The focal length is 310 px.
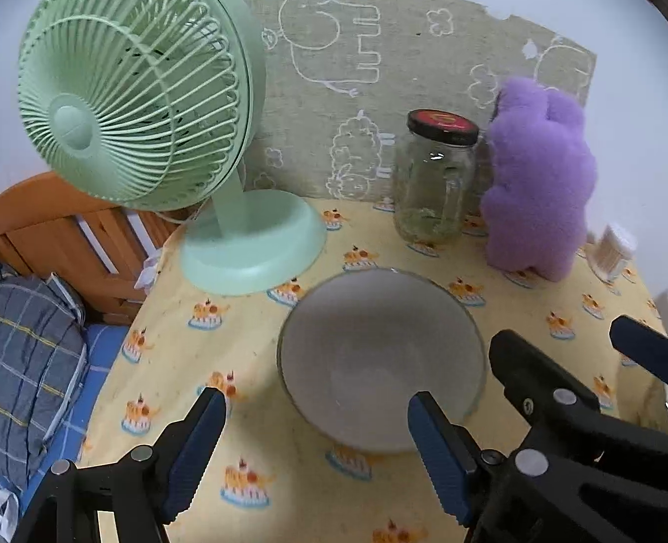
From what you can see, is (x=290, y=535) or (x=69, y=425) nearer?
(x=290, y=535)

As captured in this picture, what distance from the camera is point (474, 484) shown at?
0.192 ft

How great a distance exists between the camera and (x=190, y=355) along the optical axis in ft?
0.78

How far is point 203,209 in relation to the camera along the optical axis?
14.08 inches

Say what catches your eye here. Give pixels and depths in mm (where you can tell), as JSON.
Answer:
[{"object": "grey bowl", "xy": [376, 357], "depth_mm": 208}, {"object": "purple plush toy", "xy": [537, 178], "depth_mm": 243}, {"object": "yellow patterned tablecloth", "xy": [302, 511], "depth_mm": 154}, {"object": "bed", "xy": [15, 342]}, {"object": "black lid", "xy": [443, 128], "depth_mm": 239}, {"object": "green desk fan", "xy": [138, 114], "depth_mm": 120}]

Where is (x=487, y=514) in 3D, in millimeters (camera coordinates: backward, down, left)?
(-43, 50, -34)

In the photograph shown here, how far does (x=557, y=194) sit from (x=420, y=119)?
0.502 ft

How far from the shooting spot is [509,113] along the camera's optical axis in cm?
24.9

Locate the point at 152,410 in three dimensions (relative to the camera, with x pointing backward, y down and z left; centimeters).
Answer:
(-20.0, 11.1, 15.0)

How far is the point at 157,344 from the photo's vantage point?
24.4cm

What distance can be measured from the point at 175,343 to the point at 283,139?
10.51 inches

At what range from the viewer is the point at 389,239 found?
33.7 centimetres

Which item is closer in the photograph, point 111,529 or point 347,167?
point 111,529

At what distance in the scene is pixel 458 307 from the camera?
18.8cm

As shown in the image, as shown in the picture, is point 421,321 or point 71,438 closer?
point 421,321

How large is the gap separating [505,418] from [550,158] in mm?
243

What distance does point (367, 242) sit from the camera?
1.089 feet

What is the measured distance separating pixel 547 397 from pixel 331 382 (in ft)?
0.48
